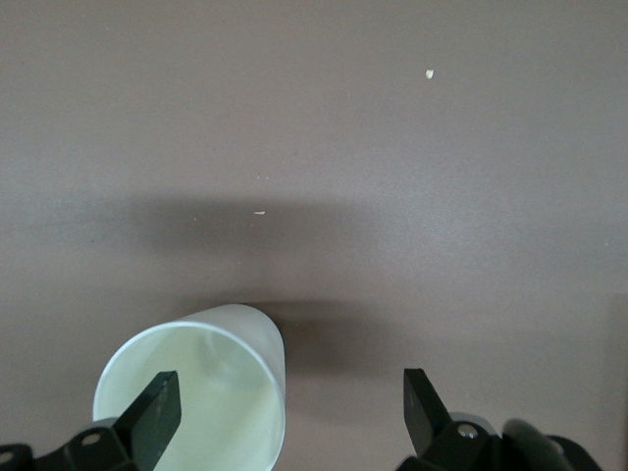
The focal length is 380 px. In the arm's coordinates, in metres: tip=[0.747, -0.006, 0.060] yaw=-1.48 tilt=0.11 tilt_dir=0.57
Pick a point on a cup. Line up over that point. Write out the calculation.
Cup: pixel (223, 350)
Where the gripper would land: (291, 375)
Gap right in the picture ≈ -0.048 m
Gap up in the picture ≈ -0.009 m (measured in the arm's xy plane; from this camera angle, the point appears above the landing spot)
Picture right, in the arm's axes = (cos(yaw), sin(yaw)) = (cos(-1.48), sin(-1.48)) = (0.091, -0.996)
Picture up, in the arm's axes = (-sin(yaw), cos(yaw)) = (0.996, 0.091)
Move = gap right · picture right + gap up · picture up = -0.048 · (0.091, -0.996) + (-0.009) · (0.996, 0.091) = (-0.013, 0.047) m
Target = tip + move = (0.747, -0.006) + (-0.013, 0.047) = (0.734, 0.041) m
Distance to move = √((-0.013)² + 0.047²) = 0.049 m
Lined up already (within 0.02 m)? 0.049 ≥ 0.02, so no
